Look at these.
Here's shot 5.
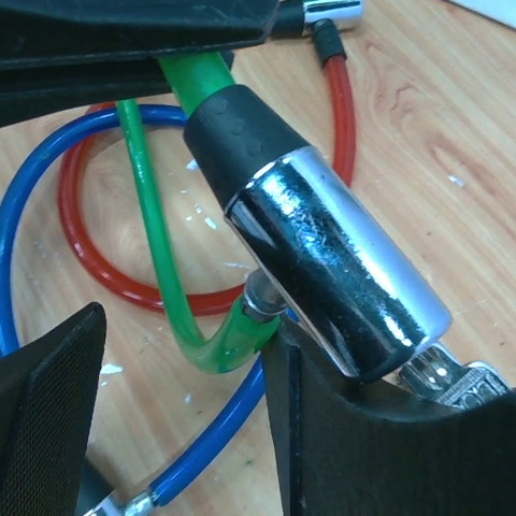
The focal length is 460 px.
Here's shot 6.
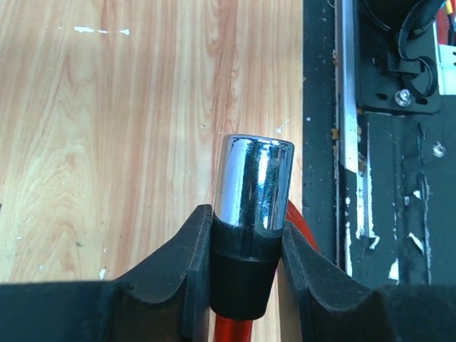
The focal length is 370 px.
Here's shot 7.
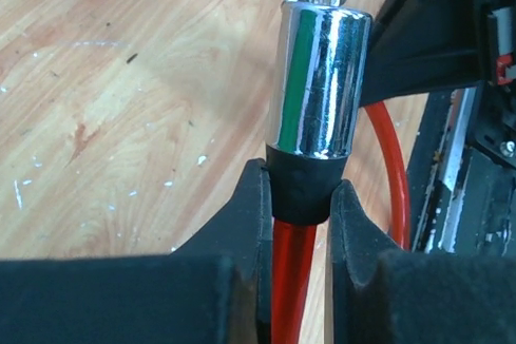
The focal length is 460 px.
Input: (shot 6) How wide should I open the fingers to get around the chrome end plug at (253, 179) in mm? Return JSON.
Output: {"value_mm": 23}
